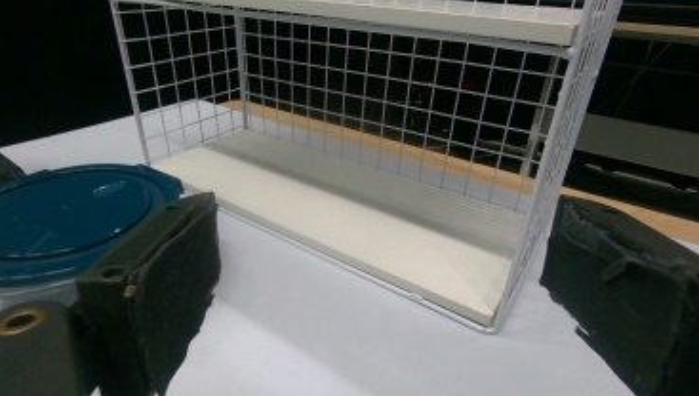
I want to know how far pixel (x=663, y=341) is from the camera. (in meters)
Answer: 0.067m or so.
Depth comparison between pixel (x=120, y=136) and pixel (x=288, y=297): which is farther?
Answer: Pixel (x=120, y=136), I'd say.
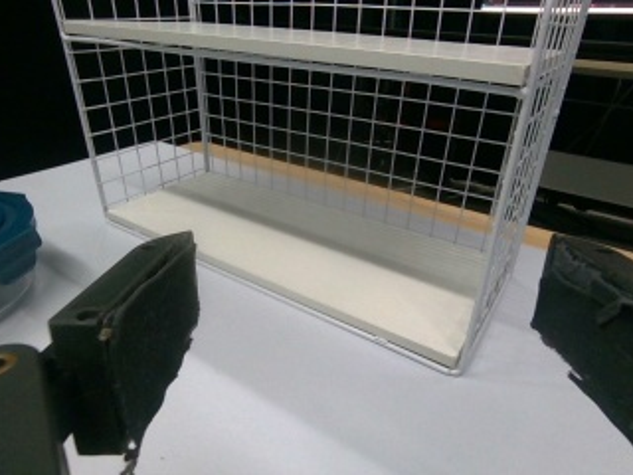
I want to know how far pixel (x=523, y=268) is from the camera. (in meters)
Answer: 0.414m or so.
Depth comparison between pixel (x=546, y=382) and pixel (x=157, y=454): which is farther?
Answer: Pixel (x=546, y=382), I'd say.
